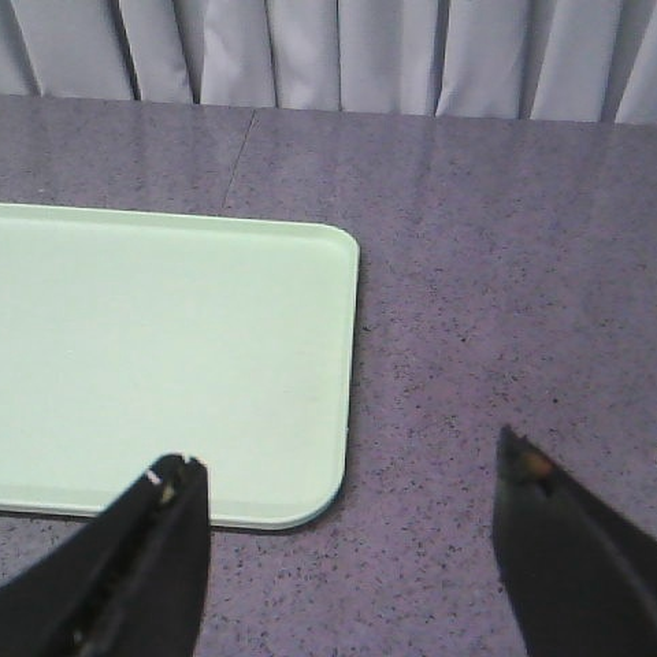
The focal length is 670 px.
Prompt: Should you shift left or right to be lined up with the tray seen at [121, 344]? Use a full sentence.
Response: With the gripper as reference, the tray seen at [121, 344] sits to the left.

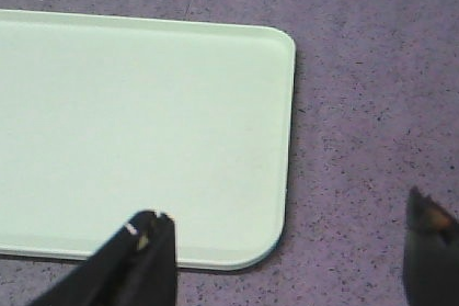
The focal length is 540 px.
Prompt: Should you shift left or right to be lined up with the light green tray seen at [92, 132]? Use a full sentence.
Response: With the gripper as reference, the light green tray seen at [92, 132] sits to the left.

